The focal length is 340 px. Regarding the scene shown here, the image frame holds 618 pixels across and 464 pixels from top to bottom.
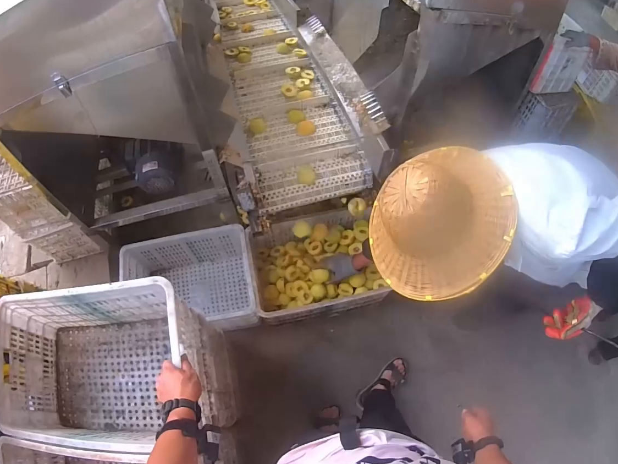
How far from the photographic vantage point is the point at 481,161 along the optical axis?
0.654m

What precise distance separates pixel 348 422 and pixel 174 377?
0.315 m

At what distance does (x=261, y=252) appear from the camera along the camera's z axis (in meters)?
1.481

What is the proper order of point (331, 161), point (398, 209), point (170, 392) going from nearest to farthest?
point (170, 392), point (398, 209), point (331, 161)

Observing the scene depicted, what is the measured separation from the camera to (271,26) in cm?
148.7

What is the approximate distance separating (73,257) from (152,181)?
71.0cm

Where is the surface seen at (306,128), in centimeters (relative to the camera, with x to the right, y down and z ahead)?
(-0.5, -37.9, 121.0)

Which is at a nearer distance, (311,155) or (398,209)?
(398,209)

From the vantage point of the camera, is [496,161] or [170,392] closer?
[170,392]

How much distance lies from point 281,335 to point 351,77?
112.8 cm

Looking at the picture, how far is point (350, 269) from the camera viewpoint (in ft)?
4.060

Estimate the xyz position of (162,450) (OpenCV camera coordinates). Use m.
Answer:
(-0.200, 0.322, 0.381)

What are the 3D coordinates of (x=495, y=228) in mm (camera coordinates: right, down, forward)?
(366, -2, 590)

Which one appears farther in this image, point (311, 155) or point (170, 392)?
point (311, 155)

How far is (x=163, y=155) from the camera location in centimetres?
108.4

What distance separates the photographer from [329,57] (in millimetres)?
1297

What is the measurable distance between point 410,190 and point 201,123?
561 mm

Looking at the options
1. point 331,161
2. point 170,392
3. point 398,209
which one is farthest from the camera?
point 331,161

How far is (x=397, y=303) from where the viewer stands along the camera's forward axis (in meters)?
1.303

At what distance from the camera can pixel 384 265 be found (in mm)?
754

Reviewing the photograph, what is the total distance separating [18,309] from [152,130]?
2.087ft

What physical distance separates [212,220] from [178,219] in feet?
0.618

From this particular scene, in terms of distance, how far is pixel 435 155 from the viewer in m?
0.743
